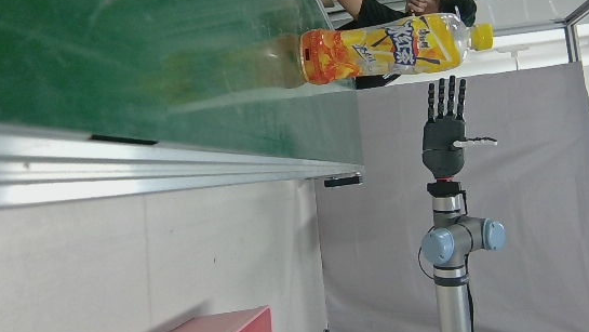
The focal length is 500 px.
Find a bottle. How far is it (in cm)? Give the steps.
Location: (433, 42)
Endpoints: (394, 21), (399, 72)
Span in the image = √((399 - 394)² + (72 - 21)²) = 51 px
Physical span ≈ 6.0 cm
Distance from the camera = focal length · physical span / span in the image = 500 · 6.0 / 51 = 58.8 cm
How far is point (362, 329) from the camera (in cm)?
165.2
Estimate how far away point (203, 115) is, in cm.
26.5
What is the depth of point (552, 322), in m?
1.571
